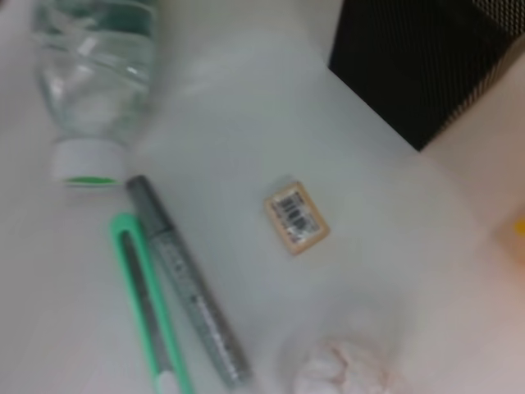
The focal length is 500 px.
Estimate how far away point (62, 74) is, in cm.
24.4
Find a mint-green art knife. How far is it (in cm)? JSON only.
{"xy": [162, 352], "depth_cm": 23.6}
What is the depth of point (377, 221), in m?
0.255
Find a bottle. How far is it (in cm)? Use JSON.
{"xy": [95, 44], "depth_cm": 24.1}
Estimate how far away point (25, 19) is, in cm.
29.1
